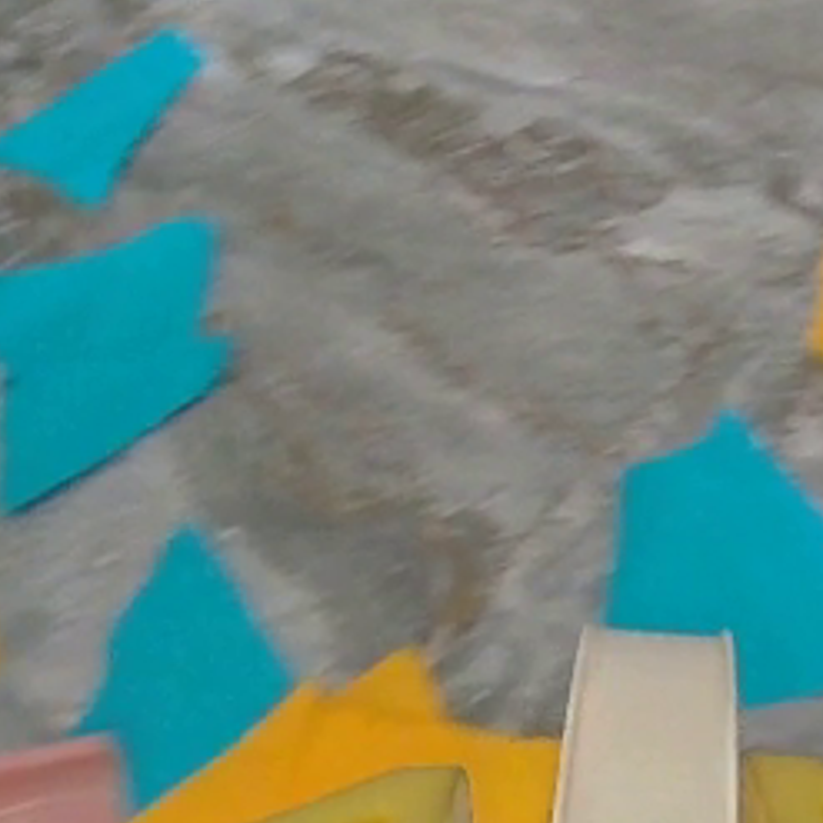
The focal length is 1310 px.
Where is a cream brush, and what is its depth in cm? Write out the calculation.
Position in the image: (644, 771)
Endpoints: (562, 766), (738, 780)
Span in the image = √((738 − 562)² + (780 − 766)²) = 177 px
Actual span ≈ 1.2 cm
Depth = focal length × actual span / span in the image = 1310 × 1.2 / 177 = 8.9 cm
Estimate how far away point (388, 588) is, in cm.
30.6
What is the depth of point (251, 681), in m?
0.294
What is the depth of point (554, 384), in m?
0.338
